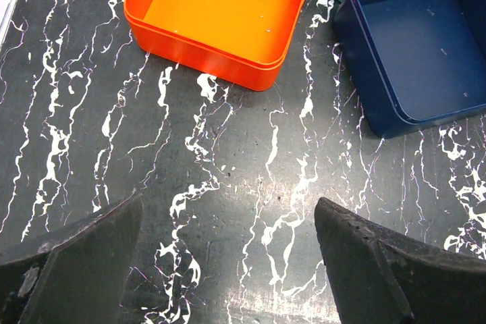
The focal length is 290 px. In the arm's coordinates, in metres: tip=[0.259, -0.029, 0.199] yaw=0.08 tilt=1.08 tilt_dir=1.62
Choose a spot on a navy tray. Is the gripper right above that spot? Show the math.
Navy tray: at (436, 61)
Where the gripper would land: (218, 213)
Gap right in the picture ≈ 0.283 m
Gap up in the picture ≈ 0.197 m
Picture right, in the arm's axes = (cos(yaw), sin(yaw)) = (cos(0.08), sin(0.08)) = (0.997, 0.080)
Picture up, in the arm's axes = (-sin(yaw), cos(yaw)) = (-0.080, 0.997)
Move = gap right × picture right + gap up × picture up = 0.283 × (0.997, 0.080) + 0.197 × (-0.080, 0.997) = (0.266, 0.219) m
Target = tip + move = (0.259, -0.029) + (0.266, 0.219) = (0.525, 0.190) m
Distance to move = √(0.266² + 0.219²) = 0.345 m
Lined up (within 0.02 m)? 0.345 ≥ 0.02, so no
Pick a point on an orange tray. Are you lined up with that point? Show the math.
Orange tray: at (220, 28)
Where the gripper would land: (218, 213)
Gap right in the picture ≈ 0.000 m
Gap up in the picture ≈ 0.233 m
Picture right, in the arm's axes = (cos(yaw), sin(yaw)) = (cos(0.08), sin(0.08)) = (0.997, 0.080)
Picture up, in the arm's axes = (-sin(yaw), cos(yaw)) = (-0.080, 0.997)
Move = gap right × picture right + gap up × picture up = 0.000 × (0.997, 0.080) + 0.233 × (-0.080, 0.997) = (-0.019, 0.232) m
Target = tip + move = (0.259, -0.029) + (-0.019, 0.232) = (0.240, 0.203) m
Distance to move = √((-0.019)² + 0.232²) = 0.233 m
Lined up (within 0.02 m)? 0.233 ≥ 0.02, so no
